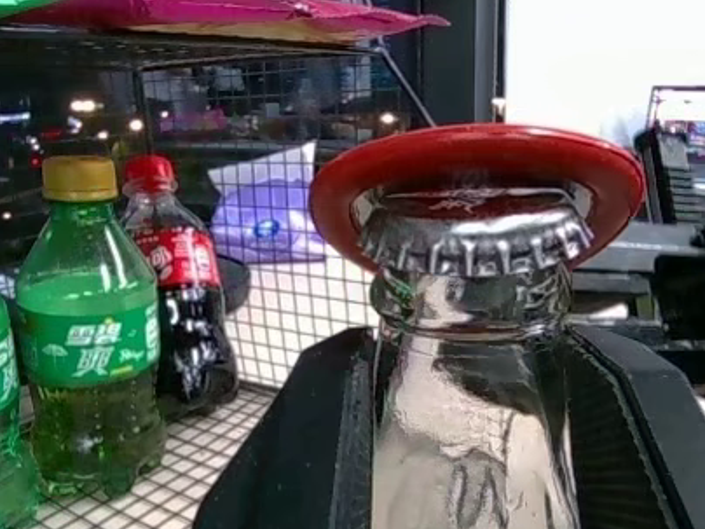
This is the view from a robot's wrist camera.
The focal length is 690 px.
[request] From the camera's point of view, is the spot at pixel (643, 370) or the spot at pixel (63, 484) farther away?
a) the spot at pixel (63, 484) b) the spot at pixel (643, 370)
[reply] a
[request] Depth-wise, which is further back, the spot at pixel (109, 515) or the metal crown cap @ (473, 240)?
a) the metal crown cap @ (473, 240) b) the spot at pixel (109, 515)
[reply] b
[request] Please tell me whether the spot at pixel (253, 222) or the spot at pixel (541, 390) is farther from the camera.
a) the spot at pixel (541, 390) b) the spot at pixel (253, 222)
[reply] b
[request] The spot at pixel (662, 414) — depth?
a) 7 centimeters b) 11 centimeters c) 18 centimeters
[reply] a
